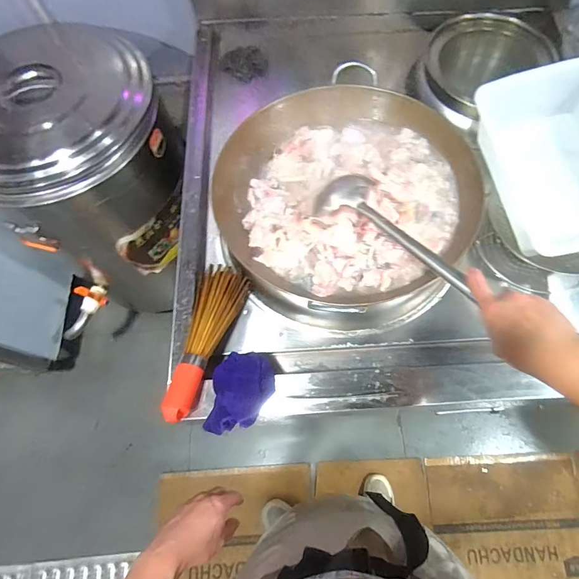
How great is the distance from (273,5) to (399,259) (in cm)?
91.1

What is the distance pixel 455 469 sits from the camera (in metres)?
1.285

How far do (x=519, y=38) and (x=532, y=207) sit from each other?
1.543ft

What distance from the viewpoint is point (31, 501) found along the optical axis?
4.808 feet

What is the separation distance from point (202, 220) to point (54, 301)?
912 millimetres

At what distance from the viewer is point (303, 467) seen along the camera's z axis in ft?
4.408

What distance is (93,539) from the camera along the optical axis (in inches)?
54.02

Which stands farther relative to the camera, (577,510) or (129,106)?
(577,510)

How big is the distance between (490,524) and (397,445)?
0.430 meters

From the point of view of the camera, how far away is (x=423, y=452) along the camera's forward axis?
1.351 meters

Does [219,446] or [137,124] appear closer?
[137,124]

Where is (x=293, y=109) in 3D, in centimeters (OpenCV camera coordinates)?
(1.6, -37.8, 82.1)

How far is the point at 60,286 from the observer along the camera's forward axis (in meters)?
1.466

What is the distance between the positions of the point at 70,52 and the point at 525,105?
1178mm

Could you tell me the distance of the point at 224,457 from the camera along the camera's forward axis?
136.9 centimetres

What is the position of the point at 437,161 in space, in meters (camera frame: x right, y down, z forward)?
(0.310, -0.261, 0.757)

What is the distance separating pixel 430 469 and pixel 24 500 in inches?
61.44

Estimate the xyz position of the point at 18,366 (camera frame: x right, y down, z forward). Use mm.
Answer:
(-915, 271, 1351)

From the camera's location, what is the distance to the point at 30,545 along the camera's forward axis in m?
1.406

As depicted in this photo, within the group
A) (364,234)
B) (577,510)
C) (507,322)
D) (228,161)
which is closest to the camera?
(507,322)

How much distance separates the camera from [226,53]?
1113 mm

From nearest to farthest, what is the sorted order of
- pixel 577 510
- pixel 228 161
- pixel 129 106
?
pixel 228 161, pixel 129 106, pixel 577 510

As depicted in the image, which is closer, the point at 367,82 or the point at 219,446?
the point at 367,82
